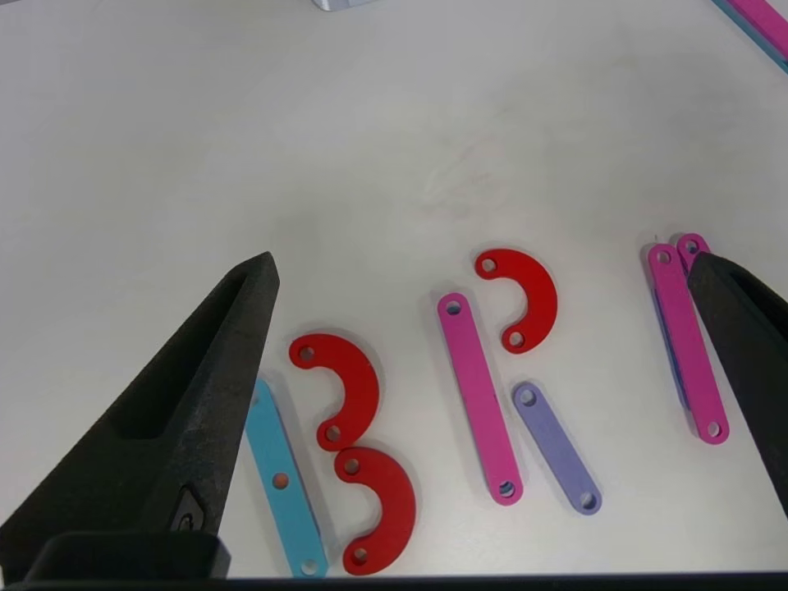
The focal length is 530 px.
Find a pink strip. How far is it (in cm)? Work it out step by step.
Position in the image: (453, 309)
Edge pixels: (449, 294), (511, 504)
Apparent size = √((511 − 449)² + (504 − 294)²) = 219 px
Actual size ≈ 13.2 cm
Depth = focal length × actual size ÷ apparent size = 530 × 13.2 ÷ 219 = 31.9 cm
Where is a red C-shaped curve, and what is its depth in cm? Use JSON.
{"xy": [322, 350], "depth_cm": 32.2}
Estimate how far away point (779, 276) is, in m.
0.361
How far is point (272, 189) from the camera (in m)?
0.345
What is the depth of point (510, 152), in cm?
36.2
